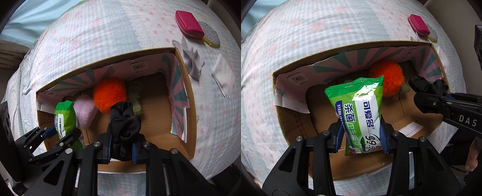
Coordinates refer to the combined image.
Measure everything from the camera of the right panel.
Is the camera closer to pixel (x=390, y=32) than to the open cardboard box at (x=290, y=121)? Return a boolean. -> false
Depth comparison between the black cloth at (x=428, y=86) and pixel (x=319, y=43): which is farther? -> Farther: pixel (x=319, y=43)
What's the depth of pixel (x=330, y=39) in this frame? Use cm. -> 20.9 centimetres, roughly.
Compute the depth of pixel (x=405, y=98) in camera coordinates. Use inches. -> Somewhere near 8.8 inches.
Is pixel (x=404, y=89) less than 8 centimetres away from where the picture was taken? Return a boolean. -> false
